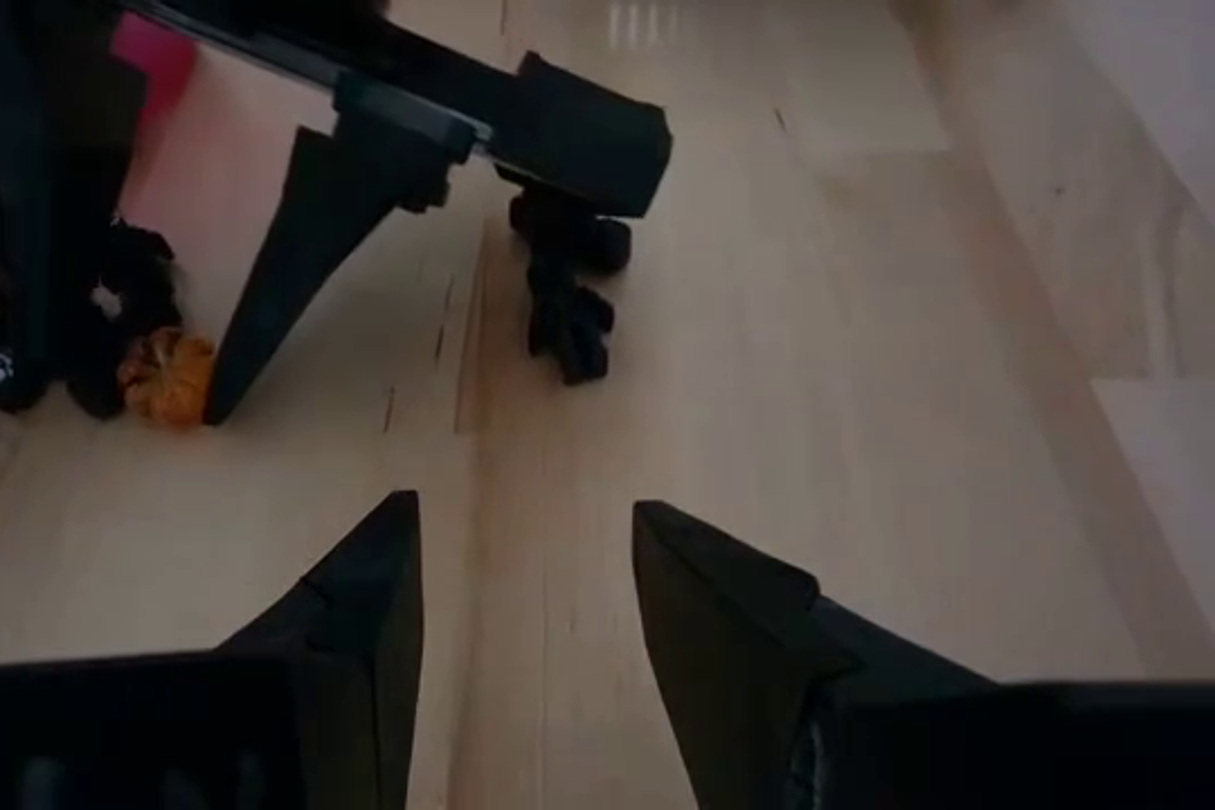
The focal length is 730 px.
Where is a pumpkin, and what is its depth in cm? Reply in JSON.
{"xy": [165, 372], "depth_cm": 17.6}
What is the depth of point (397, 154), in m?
0.137
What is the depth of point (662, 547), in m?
0.092
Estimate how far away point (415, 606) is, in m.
0.083
